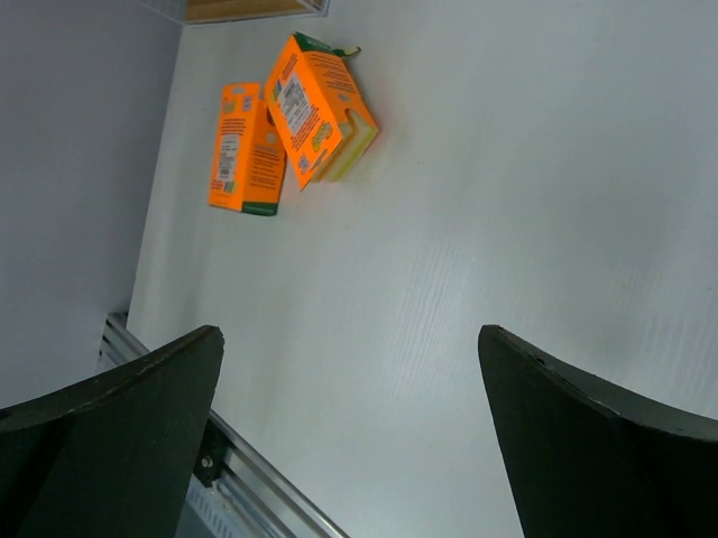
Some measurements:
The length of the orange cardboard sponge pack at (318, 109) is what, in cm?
12.5 cm
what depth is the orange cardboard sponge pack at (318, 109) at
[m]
0.367 m
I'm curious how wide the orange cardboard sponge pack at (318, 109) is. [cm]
8.4 cm
